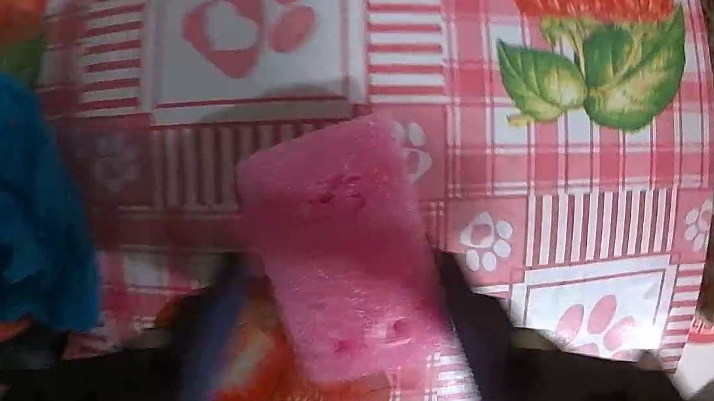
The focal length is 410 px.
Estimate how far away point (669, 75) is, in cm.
11.1
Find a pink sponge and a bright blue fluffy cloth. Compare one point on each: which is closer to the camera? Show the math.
Pink sponge: at (332, 221), depth: about 10.4 cm
Bright blue fluffy cloth: at (4, 242), depth: about 8.1 cm
Compare the depths: 8.1 < 10.4
Answer: bright blue fluffy cloth
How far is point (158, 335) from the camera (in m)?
0.078
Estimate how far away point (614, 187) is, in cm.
11.8
